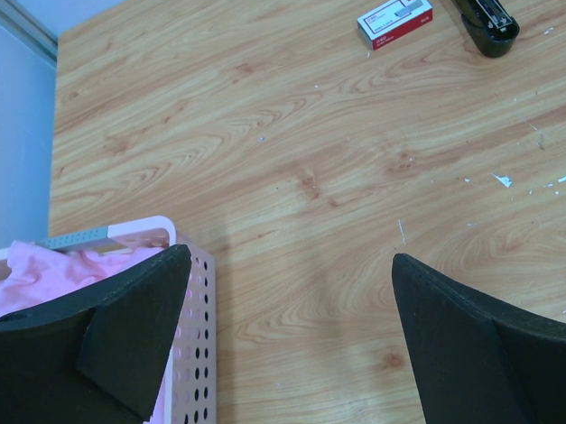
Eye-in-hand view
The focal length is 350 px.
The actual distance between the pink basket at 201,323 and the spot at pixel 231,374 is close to 0.055 metres.
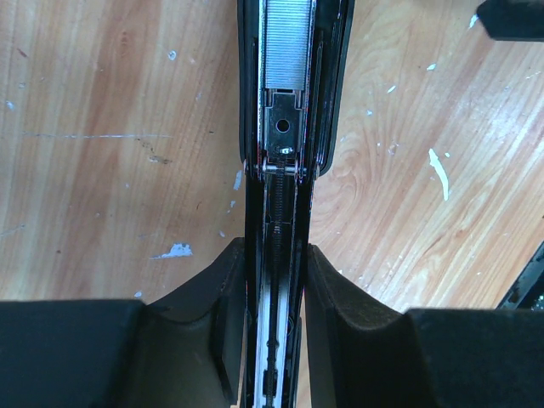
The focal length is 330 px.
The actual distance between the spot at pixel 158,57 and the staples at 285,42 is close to 0.050 metres.
